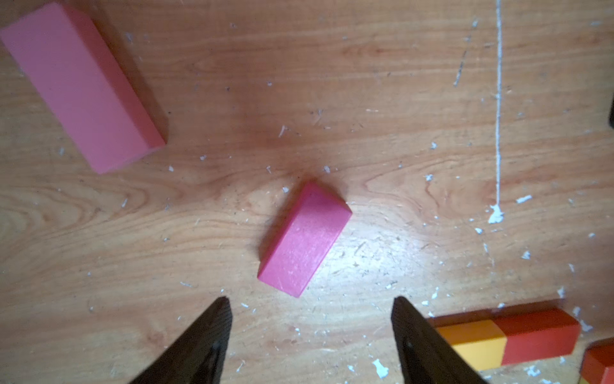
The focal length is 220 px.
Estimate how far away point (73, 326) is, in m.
0.137
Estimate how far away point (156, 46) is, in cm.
10.4
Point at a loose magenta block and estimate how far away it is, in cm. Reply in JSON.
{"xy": [304, 239], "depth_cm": 12.0}
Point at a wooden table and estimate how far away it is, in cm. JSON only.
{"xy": [382, 99], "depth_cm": 11.9}
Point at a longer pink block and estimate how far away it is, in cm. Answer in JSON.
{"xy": [83, 86], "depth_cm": 9.4}
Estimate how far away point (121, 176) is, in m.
0.117
